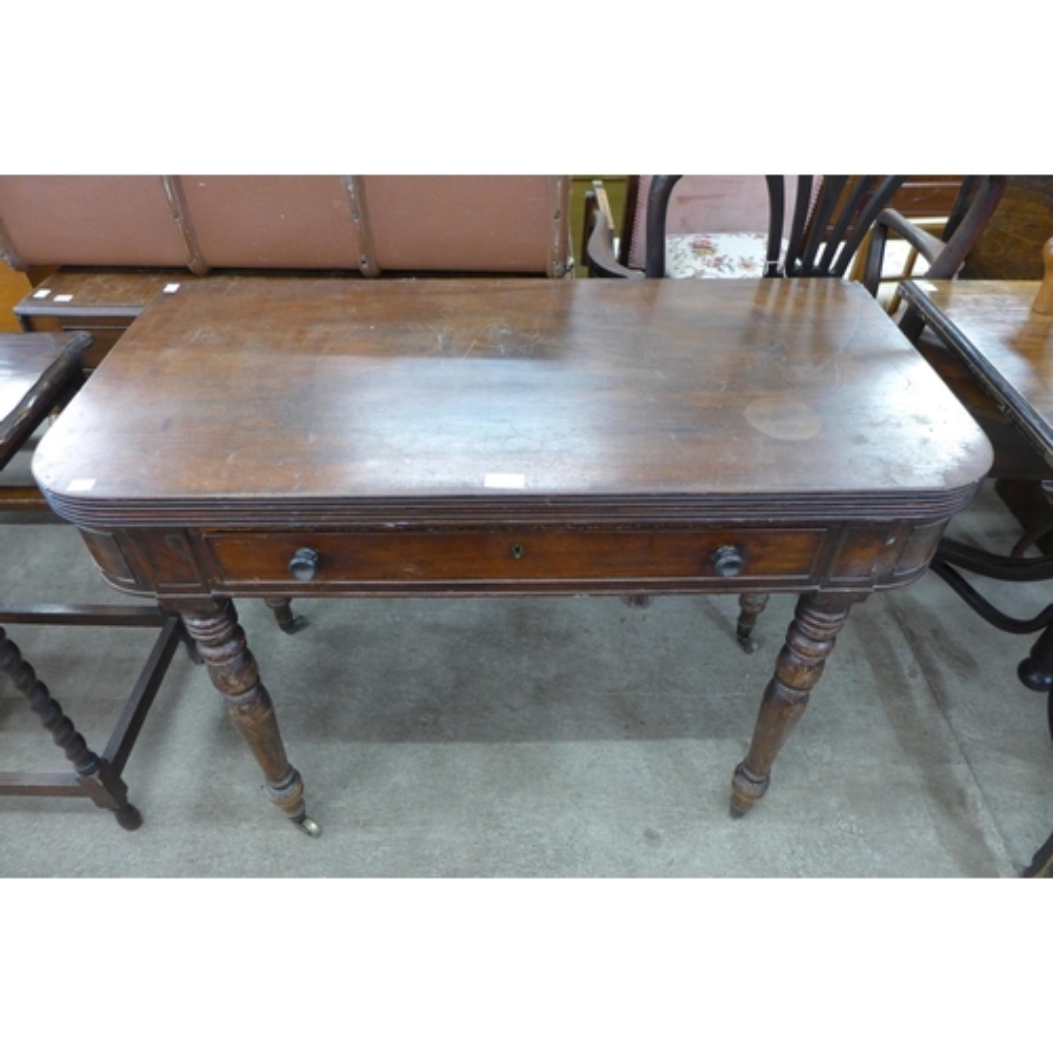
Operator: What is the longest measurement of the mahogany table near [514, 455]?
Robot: 95.0 cm.
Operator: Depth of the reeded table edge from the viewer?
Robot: 87.9 cm.
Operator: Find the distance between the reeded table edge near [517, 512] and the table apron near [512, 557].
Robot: 7.6 cm.
